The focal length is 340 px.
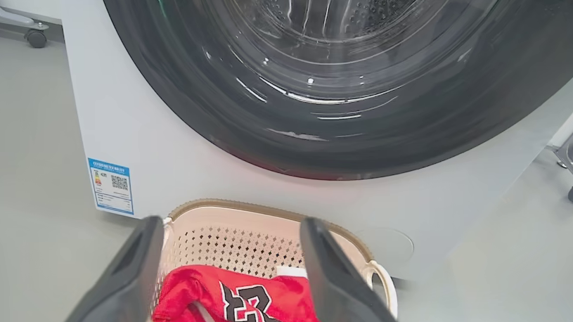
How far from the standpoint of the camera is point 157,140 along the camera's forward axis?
0.461 metres

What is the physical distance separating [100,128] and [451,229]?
519mm

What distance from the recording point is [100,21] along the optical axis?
0.381 metres

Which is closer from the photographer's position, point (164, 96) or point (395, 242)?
point (164, 96)

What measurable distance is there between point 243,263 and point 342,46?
1.086ft

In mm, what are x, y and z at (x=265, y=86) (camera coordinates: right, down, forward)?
(-25, -85, 408)

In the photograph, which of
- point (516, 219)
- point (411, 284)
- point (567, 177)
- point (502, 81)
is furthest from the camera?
point (567, 177)

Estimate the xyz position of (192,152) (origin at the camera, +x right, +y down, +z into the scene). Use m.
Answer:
(-0.128, -0.012, 0.466)

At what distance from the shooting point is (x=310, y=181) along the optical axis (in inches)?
18.88

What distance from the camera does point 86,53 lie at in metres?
0.405

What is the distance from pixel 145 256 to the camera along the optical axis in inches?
3.29

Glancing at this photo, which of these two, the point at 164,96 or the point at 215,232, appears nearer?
the point at 164,96

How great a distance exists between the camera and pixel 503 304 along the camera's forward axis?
0.646m

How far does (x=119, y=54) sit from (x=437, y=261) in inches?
21.44

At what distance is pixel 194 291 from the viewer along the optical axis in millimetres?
390

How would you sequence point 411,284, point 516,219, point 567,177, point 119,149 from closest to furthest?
point 119,149, point 411,284, point 516,219, point 567,177

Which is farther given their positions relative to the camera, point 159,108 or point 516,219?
point 516,219

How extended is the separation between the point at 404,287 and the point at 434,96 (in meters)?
0.376

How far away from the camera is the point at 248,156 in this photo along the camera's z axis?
0.421 m

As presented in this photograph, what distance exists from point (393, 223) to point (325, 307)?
463 millimetres

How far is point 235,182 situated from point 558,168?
1127mm

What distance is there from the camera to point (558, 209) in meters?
0.960

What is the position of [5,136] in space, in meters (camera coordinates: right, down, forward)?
(-0.604, -0.058, 0.667)
